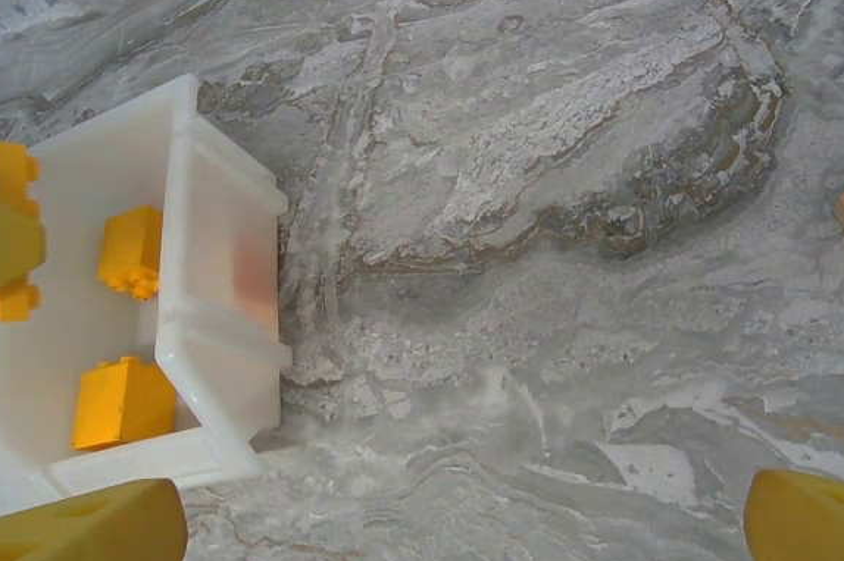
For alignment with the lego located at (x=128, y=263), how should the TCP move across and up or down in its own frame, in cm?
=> 17.9 centimetres to the left, 4.8 centimetres down
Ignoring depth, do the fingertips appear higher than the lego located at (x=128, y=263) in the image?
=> No
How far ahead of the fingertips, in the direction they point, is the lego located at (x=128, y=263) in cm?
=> About 21.5 centimetres
